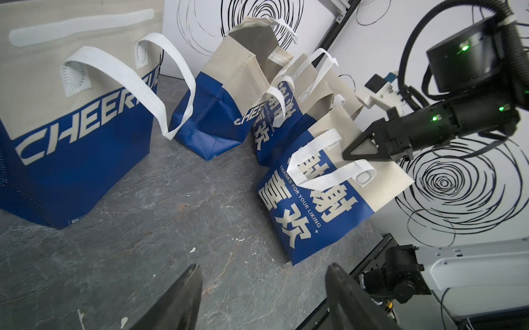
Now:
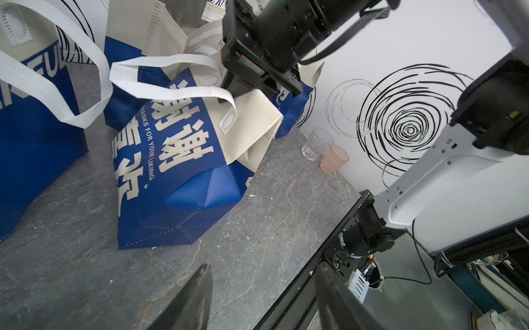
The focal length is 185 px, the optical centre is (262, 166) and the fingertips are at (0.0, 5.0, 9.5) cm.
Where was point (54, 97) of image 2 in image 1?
[163, 116]
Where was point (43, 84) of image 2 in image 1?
[159, 106]
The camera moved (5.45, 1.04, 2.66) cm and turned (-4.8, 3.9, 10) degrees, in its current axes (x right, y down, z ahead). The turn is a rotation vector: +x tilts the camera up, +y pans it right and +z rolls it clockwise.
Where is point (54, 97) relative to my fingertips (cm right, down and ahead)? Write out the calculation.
Match in image 1: (163, 116)
Lens distortion: small
Without the rotation = (163, 116) rotated by (4.8, -3.9, -10) degrees = (134, 117)
Shift in x = 134 - 54 = 80 px
Pixels from centre = 134 - 262 = -128 px
Depth = (focal length * move right - pixels from centre * move ahead) / shift = (185 * 5.45 - (-128) * 2.66) / 80 = (1008.25 - (-340.48)) / 80 = 1348.73 / 80 = 16.9 cm
Right of the camera ~ -19.0 cm
Down from the camera ~ -6.0 cm
Offset = (right, down, depth) - fingertips = (-19.0, -6.0, 16.9) - (0.0, 5.0, 9.5) = (-19.0, -11.0, 7.4) cm
Between the fingers? no
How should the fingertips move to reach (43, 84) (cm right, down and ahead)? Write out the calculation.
Match in image 1: (159, 106)
Lens distortion: small
Without the rotation = (159, 106) rotated by (4.8, -3.9, -10) degrees = (128, 107)
Shift in x = 128 - 43 = 85 px
Pixels from centre = 128 - 262 = -134 px
Depth = (focal length * move right - pixels from centre * move ahead) / shift = (185 * 5.45 - (-134) * 2.66) / 85 = (1008.25 - (-356.44)) / 85 = 1364.69 / 85 = 16.1 cm
Right of the camera ~ -19.1 cm
Down from the camera ~ -6.7 cm
Offset = (right, down, depth) - fingertips = (-19.1, -6.7, 16.1) - (0.0, 5.0, 9.5) = (-19.1, -11.7, 6.6) cm
Between the fingers? no
